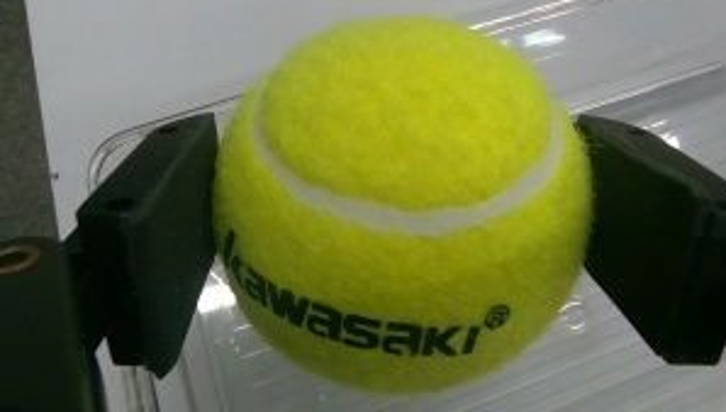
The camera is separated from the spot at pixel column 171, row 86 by 0.218 m.
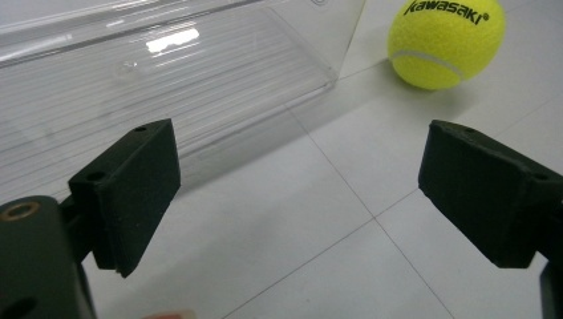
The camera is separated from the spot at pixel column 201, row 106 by 0.179 m.
